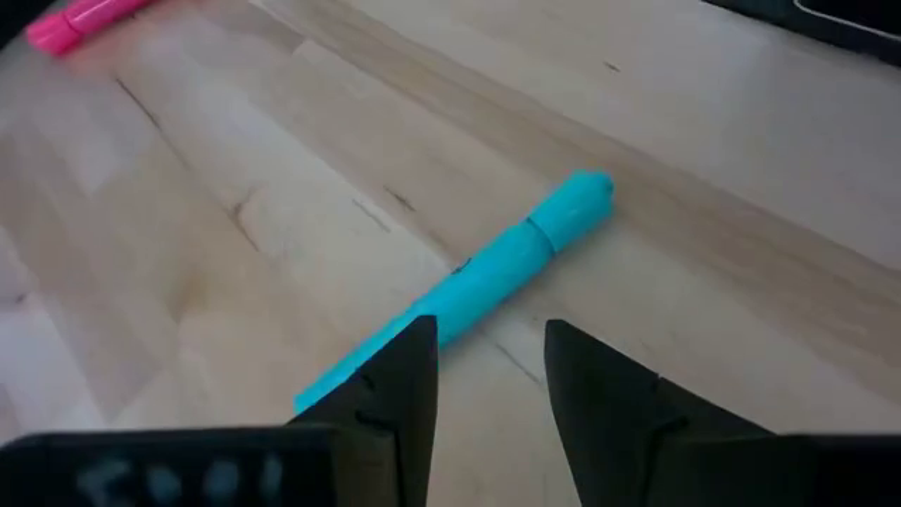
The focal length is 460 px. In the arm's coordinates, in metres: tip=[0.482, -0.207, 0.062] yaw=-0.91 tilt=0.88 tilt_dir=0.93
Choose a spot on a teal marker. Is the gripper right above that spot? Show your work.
Teal marker: at (484, 268)
Spot straight below the gripper: (525, 374)
Error right in the picture ≈ -0.007 m
Error up in the picture ≈ 0.030 m
Picture right, in the arm's axes = (cos(yaw), sin(yaw)) = (cos(-0.91), sin(-0.91)) = (0.614, -0.790)
Picture up, in the arm's axes = (-sin(yaw), cos(yaw)) = (0.790, 0.614)
Move = error right × picture right + error up × picture up = -0.007 × (0.614, -0.790) + 0.030 × (0.790, 0.614) = (0.019, 0.024) m
New position = tip + move = (0.482, -0.207) + (0.019, 0.024) = (0.501, -0.183) m
Distance to move = √(0.019² + 0.024²) = 0.031 m
Lined up (within 0.02 m)? 0.031 ≥ 0.02, so no
